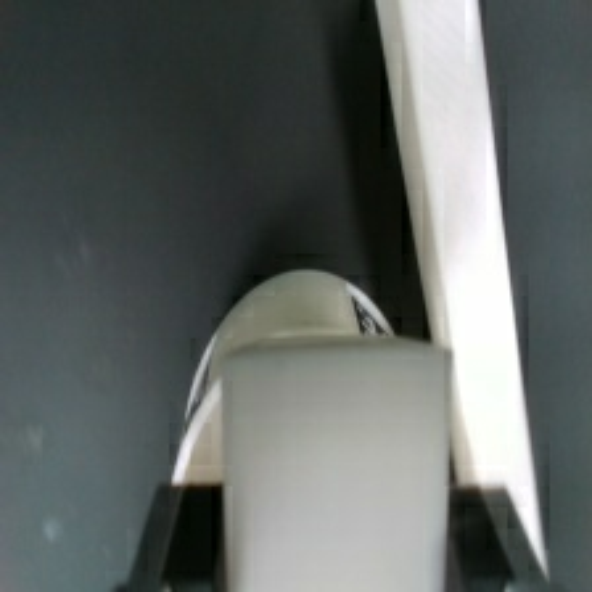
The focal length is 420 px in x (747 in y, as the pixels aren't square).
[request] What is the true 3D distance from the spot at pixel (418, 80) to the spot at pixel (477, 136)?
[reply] about 20 mm
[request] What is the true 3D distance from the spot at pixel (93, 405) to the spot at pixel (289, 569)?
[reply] about 125 mm
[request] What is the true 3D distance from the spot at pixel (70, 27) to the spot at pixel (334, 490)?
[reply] about 125 mm
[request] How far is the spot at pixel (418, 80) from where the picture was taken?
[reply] about 118 mm
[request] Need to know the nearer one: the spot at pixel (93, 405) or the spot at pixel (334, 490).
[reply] the spot at pixel (334, 490)
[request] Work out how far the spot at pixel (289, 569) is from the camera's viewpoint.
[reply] about 73 mm
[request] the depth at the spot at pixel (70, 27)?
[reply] about 138 mm
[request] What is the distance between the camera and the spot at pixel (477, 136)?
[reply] about 122 mm
